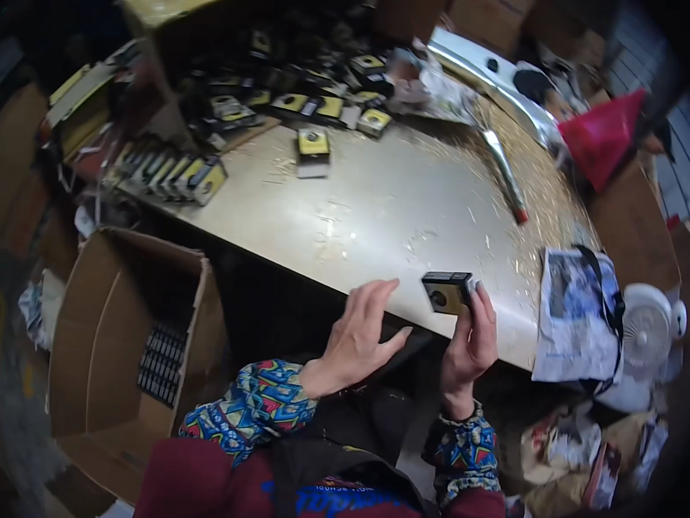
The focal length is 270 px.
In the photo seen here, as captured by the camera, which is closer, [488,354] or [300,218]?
[488,354]

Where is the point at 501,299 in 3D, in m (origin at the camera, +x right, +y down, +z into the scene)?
(0.288, 0.071, 0.427)

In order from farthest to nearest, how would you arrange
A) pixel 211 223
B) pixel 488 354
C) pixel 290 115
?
1. pixel 290 115
2. pixel 211 223
3. pixel 488 354

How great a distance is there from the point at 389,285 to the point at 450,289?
7.6cm

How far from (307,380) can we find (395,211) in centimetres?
30.1

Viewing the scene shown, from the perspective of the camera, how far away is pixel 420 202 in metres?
0.463

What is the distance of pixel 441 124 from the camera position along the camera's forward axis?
51.4cm

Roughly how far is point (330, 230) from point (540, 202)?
527mm

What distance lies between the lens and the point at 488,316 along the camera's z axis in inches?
10.89

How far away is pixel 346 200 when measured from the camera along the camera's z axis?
0.444 meters

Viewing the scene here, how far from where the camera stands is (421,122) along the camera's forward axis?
1.683ft

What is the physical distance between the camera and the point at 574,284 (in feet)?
1.391

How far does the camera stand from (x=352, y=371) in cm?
30.3

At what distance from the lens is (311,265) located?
0.396 metres

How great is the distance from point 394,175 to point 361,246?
161mm

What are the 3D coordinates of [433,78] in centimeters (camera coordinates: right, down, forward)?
(19.6, -38.0, 45.4)

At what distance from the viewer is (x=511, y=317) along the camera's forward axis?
1.382 feet

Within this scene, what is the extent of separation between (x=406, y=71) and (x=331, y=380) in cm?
66.0

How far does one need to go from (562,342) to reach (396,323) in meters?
0.363

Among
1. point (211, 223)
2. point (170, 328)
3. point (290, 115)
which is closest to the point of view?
point (211, 223)

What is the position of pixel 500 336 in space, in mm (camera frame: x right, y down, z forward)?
(281, 135, 409)

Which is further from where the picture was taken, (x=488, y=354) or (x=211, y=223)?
(x=211, y=223)

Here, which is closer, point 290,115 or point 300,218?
point 300,218
